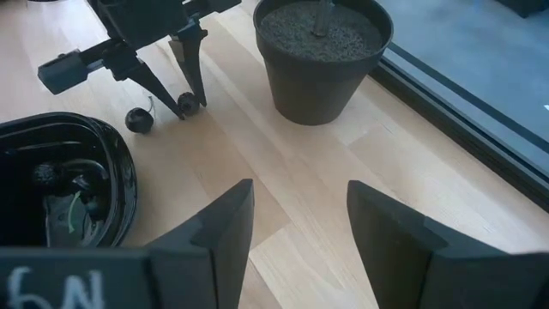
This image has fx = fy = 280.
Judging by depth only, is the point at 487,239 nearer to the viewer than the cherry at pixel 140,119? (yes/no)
yes
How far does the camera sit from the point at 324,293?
~212mm
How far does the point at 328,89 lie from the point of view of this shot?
~243mm
